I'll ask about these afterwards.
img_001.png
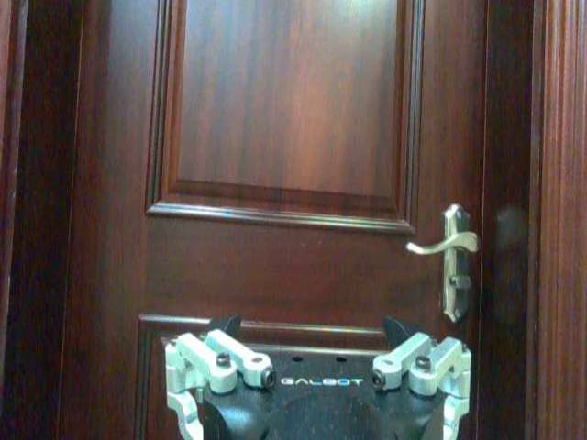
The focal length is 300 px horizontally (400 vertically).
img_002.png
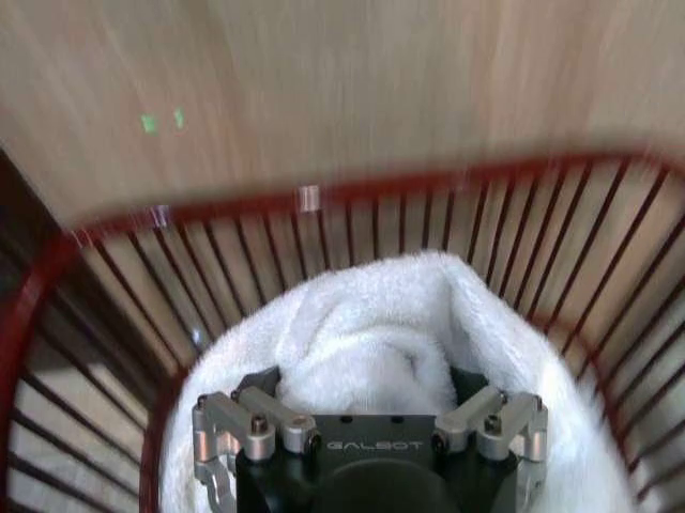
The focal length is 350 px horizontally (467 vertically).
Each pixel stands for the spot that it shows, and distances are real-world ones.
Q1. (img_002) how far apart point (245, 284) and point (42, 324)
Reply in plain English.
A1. I get 12.9 cm.

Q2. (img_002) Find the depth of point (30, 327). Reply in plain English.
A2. That's 21.4 cm.

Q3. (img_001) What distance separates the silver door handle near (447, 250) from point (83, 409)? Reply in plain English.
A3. I get 60.6 cm.

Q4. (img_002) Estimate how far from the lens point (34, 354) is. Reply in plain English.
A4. 21.4 cm.

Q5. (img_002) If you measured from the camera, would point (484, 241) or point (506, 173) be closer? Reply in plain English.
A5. It looks like point (506, 173) is nearer.

